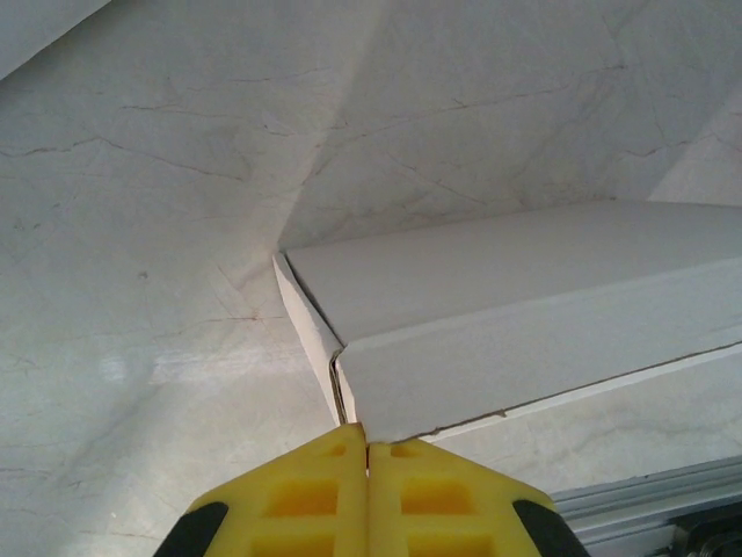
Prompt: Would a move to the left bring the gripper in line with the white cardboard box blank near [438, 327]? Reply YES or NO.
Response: NO

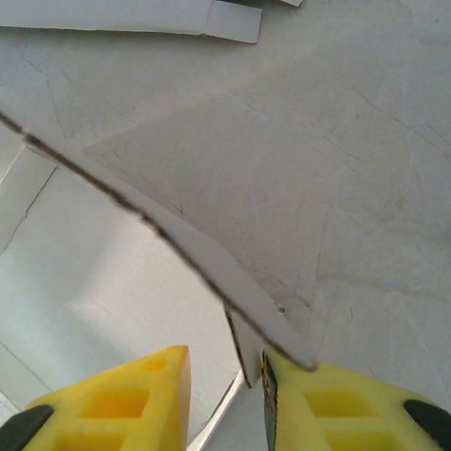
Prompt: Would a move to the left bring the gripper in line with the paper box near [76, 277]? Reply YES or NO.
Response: YES

